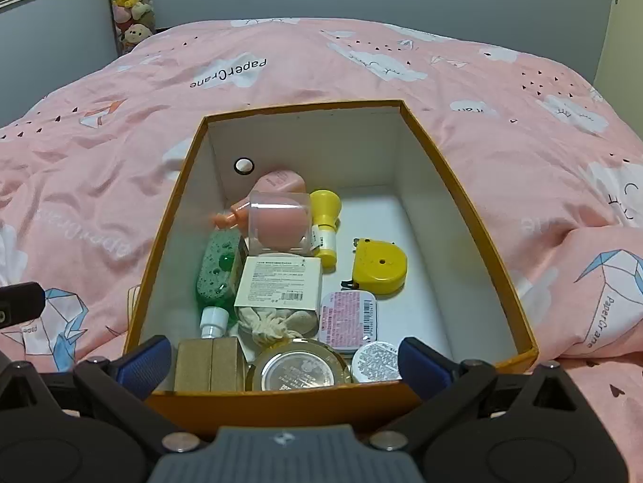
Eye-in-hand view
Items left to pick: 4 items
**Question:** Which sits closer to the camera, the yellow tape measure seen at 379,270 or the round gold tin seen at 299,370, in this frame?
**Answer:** Closer: the round gold tin

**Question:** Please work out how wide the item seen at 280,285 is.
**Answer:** Around 6.7 cm, I'd say.

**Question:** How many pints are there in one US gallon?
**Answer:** 8 pints

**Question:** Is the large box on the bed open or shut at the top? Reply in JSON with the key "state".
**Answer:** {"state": "open"}

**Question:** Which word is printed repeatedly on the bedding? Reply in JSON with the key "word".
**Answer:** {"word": "PaperCrane"}

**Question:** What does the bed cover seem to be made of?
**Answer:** Fabric

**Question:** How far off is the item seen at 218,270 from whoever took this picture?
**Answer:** 29.3 cm from the camera.

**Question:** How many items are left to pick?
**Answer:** 4 items

